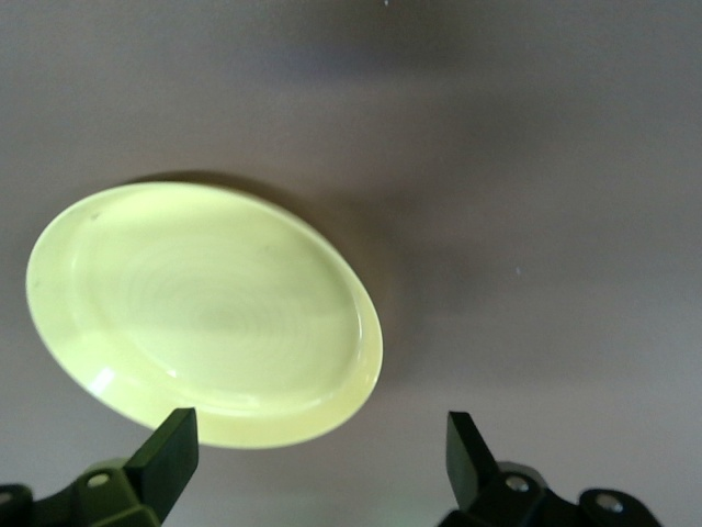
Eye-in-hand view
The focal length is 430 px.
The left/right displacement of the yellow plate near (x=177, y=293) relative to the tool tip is 8.4 centimetres to the left.
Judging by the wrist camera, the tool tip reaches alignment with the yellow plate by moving up.
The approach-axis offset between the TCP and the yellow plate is 7.1 centimetres.
